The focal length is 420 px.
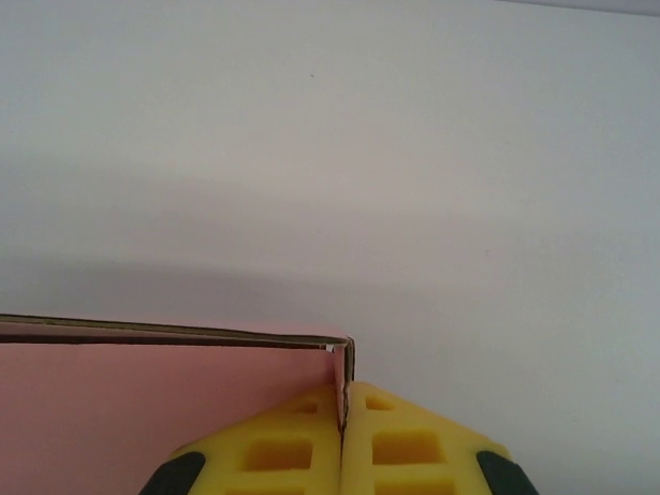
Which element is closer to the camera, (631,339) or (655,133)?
(631,339)

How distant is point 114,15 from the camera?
38.5cm

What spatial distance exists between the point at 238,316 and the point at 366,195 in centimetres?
11.1

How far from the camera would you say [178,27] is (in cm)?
37.8

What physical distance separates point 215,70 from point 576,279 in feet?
1.00

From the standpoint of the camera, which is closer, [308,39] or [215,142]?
[215,142]

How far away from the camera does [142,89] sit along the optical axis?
32.2 cm

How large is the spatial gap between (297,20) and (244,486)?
0.42 m

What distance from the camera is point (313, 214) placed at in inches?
10.14

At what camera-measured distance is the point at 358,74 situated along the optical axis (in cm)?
34.6

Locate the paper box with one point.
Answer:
(151, 417)

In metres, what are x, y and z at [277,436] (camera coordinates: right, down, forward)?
(-0.009, 0.032, 0.071)

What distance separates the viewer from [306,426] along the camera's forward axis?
2.86 inches

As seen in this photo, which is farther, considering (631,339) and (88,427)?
(631,339)

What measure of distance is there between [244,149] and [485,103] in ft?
0.64

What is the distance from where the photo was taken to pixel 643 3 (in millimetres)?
447

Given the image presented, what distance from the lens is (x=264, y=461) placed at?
0.237 ft

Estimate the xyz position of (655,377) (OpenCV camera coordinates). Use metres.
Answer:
(0.163, 0.065, 0.206)
